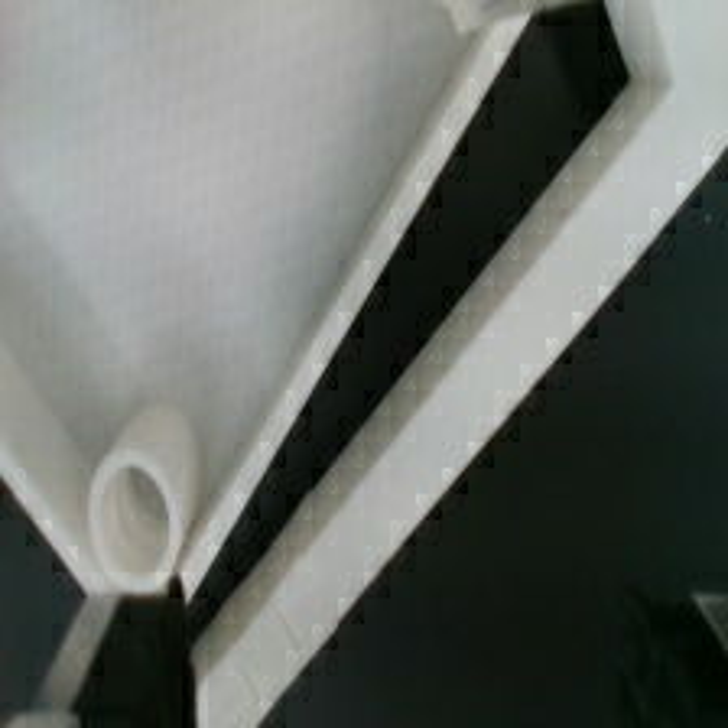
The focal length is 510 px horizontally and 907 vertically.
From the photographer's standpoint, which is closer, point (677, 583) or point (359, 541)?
point (359, 541)

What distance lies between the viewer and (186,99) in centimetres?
18.6

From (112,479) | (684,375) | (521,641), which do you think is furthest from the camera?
(521,641)

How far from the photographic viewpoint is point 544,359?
0.175 metres

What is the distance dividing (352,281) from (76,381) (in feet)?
0.384

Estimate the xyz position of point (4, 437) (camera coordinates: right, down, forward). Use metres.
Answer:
(-0.129, 0.016, 0.183)

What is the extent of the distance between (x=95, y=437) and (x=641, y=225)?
0.207m

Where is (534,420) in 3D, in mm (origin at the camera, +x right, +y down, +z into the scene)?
(68, 14, 211)

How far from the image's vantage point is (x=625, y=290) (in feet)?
0.663

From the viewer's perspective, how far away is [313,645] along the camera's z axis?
0.194 meters

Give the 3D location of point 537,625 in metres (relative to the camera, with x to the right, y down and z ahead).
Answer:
(0.075, 0.067, 0.229)

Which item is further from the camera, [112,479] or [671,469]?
[671,469]

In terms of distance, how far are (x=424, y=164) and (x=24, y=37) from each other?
14.4 centimetres

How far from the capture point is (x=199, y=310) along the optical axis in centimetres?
19.9

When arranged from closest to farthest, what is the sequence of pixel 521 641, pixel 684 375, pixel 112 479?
pixel 112 479 → pixel 684 375 → pixel 521 641

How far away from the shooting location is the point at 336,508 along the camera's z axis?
0.189 metres

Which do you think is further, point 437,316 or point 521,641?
point 521,641

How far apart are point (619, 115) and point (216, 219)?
14.6 centimetres

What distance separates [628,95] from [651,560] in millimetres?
114

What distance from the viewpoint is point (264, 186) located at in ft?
0.627

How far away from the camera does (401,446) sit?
7.15 inches

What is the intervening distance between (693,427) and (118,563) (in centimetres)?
22.9

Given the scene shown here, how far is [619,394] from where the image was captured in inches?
8.25
